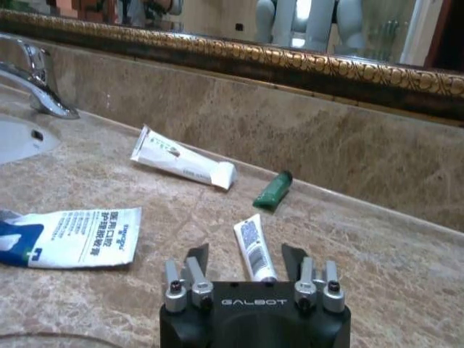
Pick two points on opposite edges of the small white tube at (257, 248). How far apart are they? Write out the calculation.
Physical size: about 2.7 cm
Edge pixels: (241, 253), (266, 246)
Apparent size = sqrt((266 - 241)^2 + (253 - 246)^2) = 26 px
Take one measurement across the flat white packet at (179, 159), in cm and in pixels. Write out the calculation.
Physical size: about 17.8 cm
Edge pixels: (136, 141), (233, 182)
Apparent size = sqrt((233 - 136)^2 + (182 - 141)^2) = 105 px
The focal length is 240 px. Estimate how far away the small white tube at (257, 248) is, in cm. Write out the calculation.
Depth = focal length * physical size / apparent size = 240 * 2.7 / 26 = 24.9 cm
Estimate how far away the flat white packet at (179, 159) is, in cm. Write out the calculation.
Depth = focal length * physical size / apparent size = 240 * 17.8 / 105 = 40.7 cm
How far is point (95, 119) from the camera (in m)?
0.60
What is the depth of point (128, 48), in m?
0.55
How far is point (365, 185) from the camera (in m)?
0.42
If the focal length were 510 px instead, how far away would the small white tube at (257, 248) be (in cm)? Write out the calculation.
Depth = focal length * physical size / apparent size = 510 * 2.7 / 26 = 53.0 cm
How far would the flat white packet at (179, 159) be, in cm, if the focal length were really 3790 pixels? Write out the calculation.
Depth = focal length * physical size / apparent size = 3790 * 17.8 / 105 = 642.5 cm
